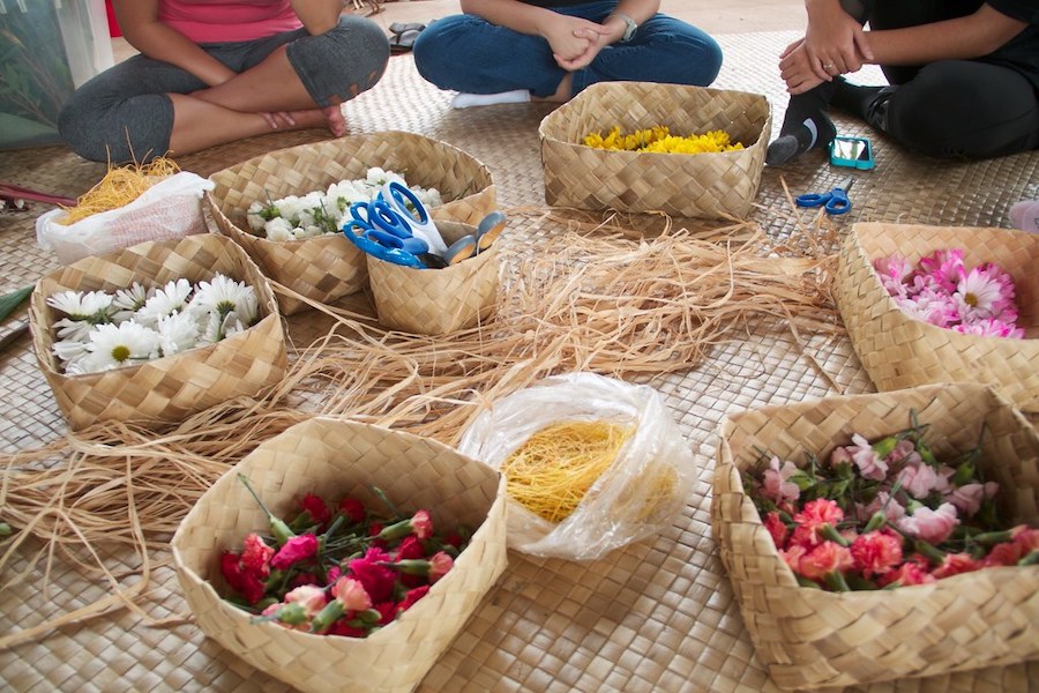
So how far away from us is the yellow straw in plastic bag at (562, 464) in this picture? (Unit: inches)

In camera coordinates, the yellow straw in plastic bag at (562, 464) has a depth of 55.1 inches.

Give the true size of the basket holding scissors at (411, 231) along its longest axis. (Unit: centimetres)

The object referred to as the basket holding scissors at (411, 231) is roughly 19.2 centimetres long.

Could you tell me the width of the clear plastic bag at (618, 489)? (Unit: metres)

Width-wise, the clear plastic bag at (618, 489) comes in at 0.254 metres.

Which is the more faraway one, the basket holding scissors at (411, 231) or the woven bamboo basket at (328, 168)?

Of the basket holding scissors at (411, 231) and the woven bamboo basket at (328, 168), the one farther from the camera is the woven bamboo basket.

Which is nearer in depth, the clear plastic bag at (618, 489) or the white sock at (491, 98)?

Comparing the clear plastic bag at (618, 489) and the white sock at (491, 98), the smaller distance from the camera belongs to the clear plastic bag.

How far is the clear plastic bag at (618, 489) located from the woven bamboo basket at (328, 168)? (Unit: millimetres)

The distance from the clear plastic bag at (618, 489) to the woven bamboo basket at (328, 168) is 870 millimetres.

